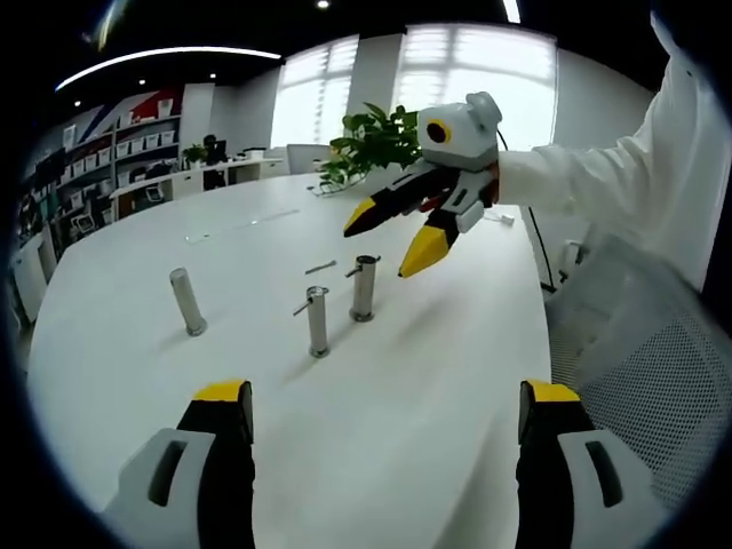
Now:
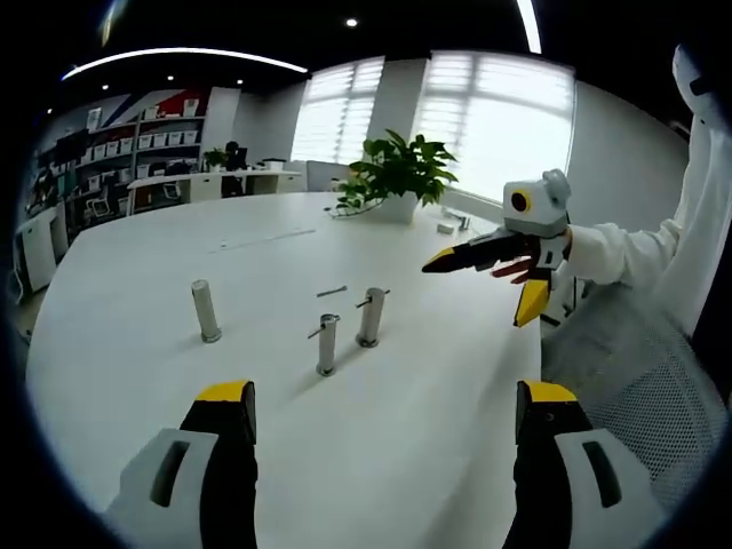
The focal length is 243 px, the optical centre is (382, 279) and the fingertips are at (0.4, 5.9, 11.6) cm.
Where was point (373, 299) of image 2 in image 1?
[363, 267]
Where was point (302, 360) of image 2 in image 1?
[293, 344]
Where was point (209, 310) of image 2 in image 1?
[191, 300]
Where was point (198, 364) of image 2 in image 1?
[186, 358]
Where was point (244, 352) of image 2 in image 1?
[233, 342]
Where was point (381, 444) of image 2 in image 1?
[387, 427]
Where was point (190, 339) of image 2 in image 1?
[176, 334]
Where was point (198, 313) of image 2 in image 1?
[180, 305]
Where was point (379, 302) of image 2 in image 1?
[370, 271]
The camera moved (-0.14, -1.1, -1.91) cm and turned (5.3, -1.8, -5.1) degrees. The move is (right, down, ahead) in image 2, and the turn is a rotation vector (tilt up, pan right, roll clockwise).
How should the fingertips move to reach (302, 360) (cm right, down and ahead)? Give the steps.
In image 1: (293, 344)
Lens distortion: small
Corrected for the turn = (293, 344) rotated by (-5.3, 1.8, 5.1) degrees = (293, 360)
Disparity in x = 293 − 302 = -9 px, too small to triangulate
Depth by eye ≈ 22.3 cm
Right of the camera ≈ -7.9 cm
Down from the camera ≈ 8.1 cm
From the fingertips = (right, down, depth) − fingertips = (-7.9, 8.1, 22.3) − (0.4, 5.9, 11.6) = (-8.3, 2.2, 10.7) cm
Is that point where the fingertips would close? no
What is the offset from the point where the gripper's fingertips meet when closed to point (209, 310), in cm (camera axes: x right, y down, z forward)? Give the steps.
In image 1: (191, 300)
Lens distortion: too large to triangulate
Depth by eye ≈ 19.8 cm
Right of the camera ≈ -17.4 cm
Down from the camera ≈ 3.1 cm
From the fingertips = (right, down, depth) − fingertips = (-17.4, 3.1, 19.8) − (0.4, 5.9, 11.6) = (-17.8, -2.8, 8.2) cm
Is that point where the fingertips would close? no
